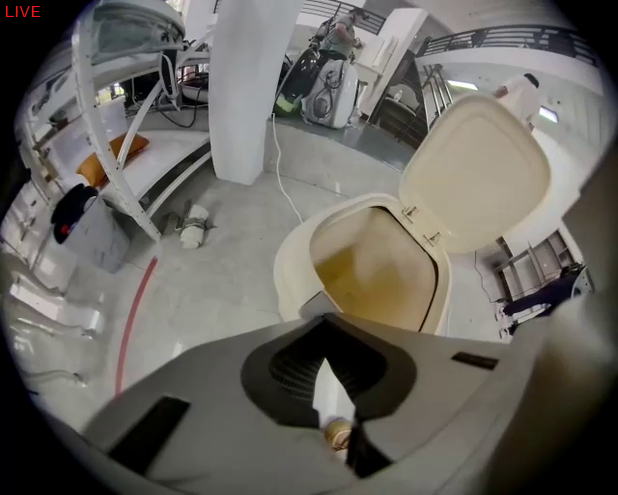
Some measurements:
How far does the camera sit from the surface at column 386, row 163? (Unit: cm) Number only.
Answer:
65.9
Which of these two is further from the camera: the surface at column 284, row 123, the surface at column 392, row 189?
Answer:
surface at column 392, row 189
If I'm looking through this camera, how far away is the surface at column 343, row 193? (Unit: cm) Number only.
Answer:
82.6
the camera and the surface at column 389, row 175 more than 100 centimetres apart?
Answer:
no
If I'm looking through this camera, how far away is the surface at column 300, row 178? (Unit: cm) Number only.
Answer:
76.9
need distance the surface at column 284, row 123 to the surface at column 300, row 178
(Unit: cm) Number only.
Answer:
29.6
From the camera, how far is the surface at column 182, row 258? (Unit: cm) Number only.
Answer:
38.8
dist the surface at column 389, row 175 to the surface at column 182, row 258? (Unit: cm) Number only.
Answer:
99.1
